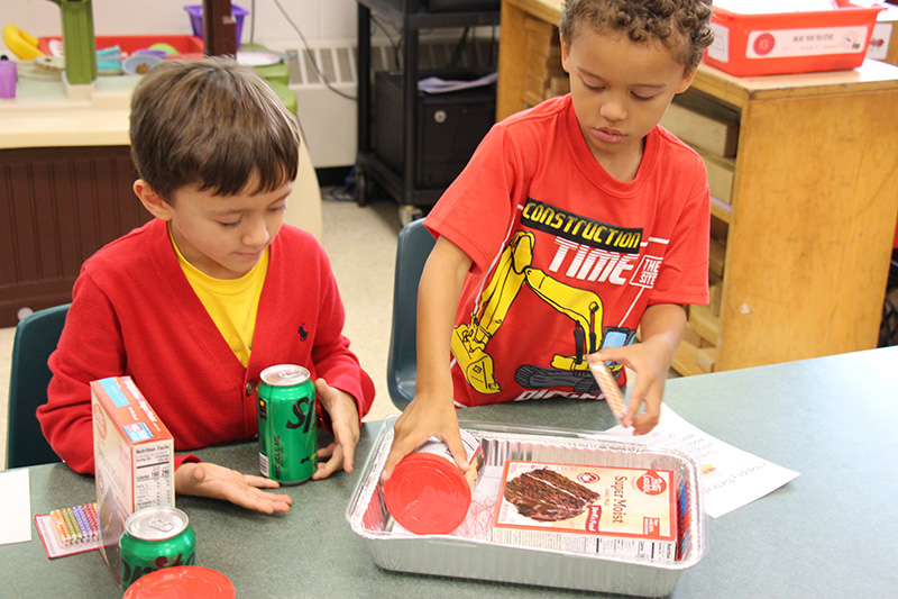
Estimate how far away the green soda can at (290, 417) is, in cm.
94.3
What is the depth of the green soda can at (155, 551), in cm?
75.5
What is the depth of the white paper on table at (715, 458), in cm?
108.1
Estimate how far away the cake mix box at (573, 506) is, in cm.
87.7
